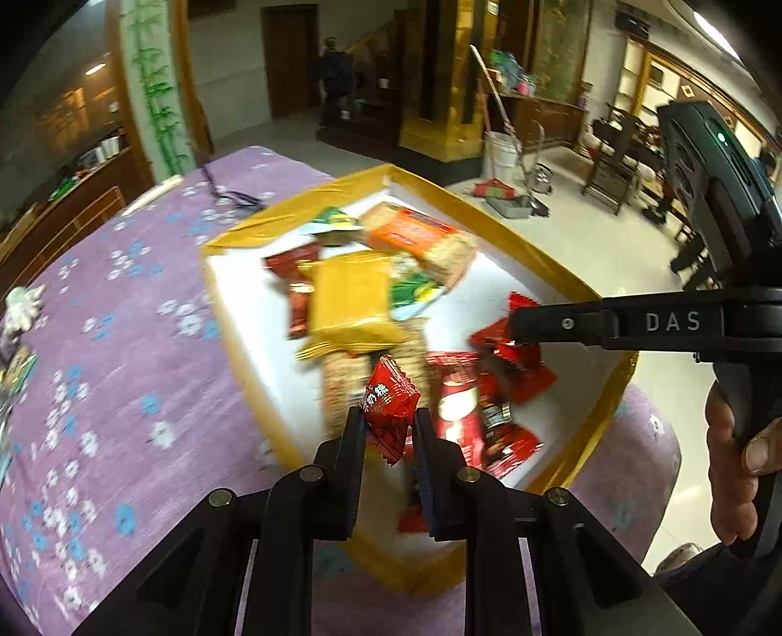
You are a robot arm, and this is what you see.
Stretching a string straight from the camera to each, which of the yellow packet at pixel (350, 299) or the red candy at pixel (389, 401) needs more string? the yellow packet
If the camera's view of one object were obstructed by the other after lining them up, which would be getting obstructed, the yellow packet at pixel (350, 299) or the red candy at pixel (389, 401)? the yellow packet
